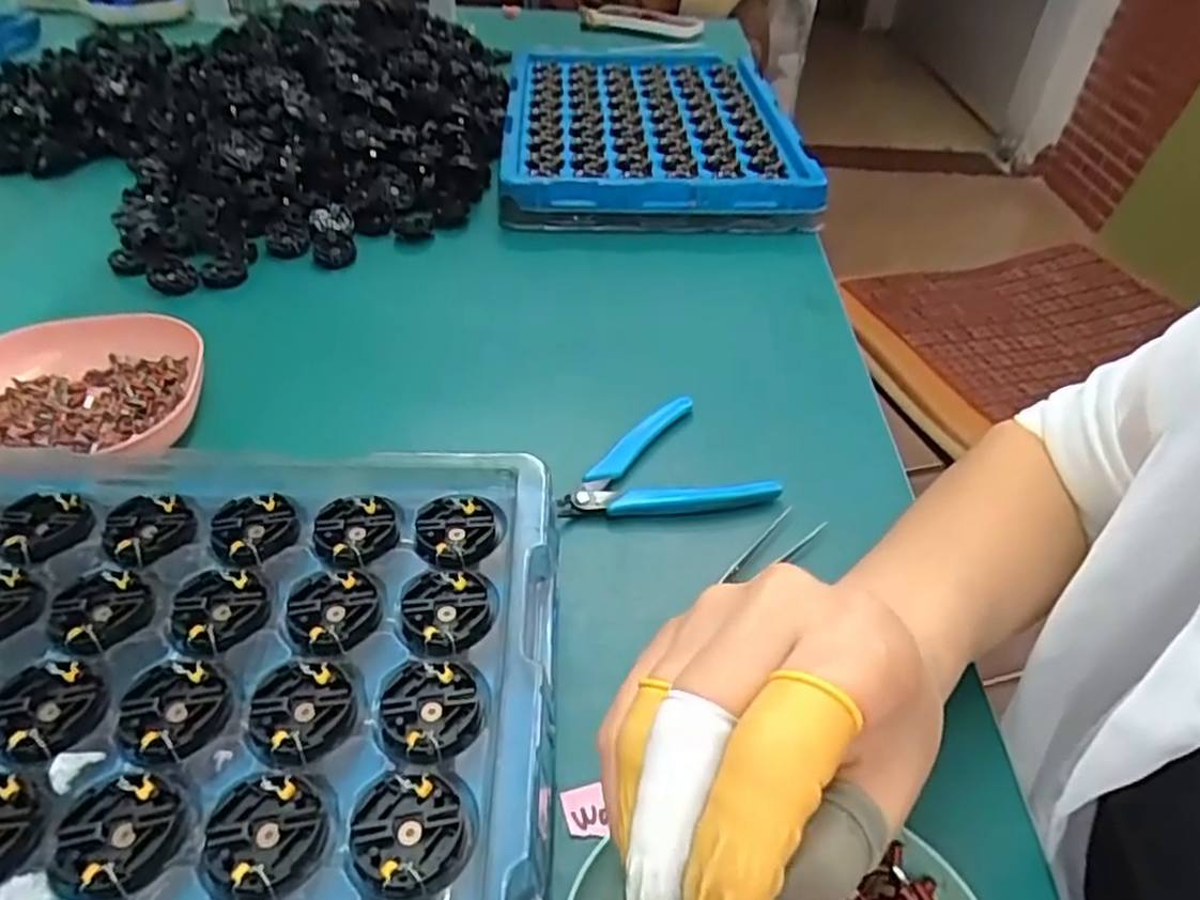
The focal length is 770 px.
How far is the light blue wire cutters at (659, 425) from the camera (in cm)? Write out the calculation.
Opposite edges: (558, 500), (782, 489)
Physical size ≈ 11.9 cm
Size in the image = √((782 − 558)² + (500 − 489)²) = 224 px
Distance = focal length × physical size / size in the image = 770 × 11.9 / 224 = 40.9 cm
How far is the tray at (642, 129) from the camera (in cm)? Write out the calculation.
Opposite edges: (497, 177), (827, 179)
Physical size ≈ 32.6 cm
Size in the image = √((827 − 497)² + (179 − 177)²) = 330 px
Distance = focal length × physical size / size in the image = 770 × 32.6 / 330 = 76.1 cm
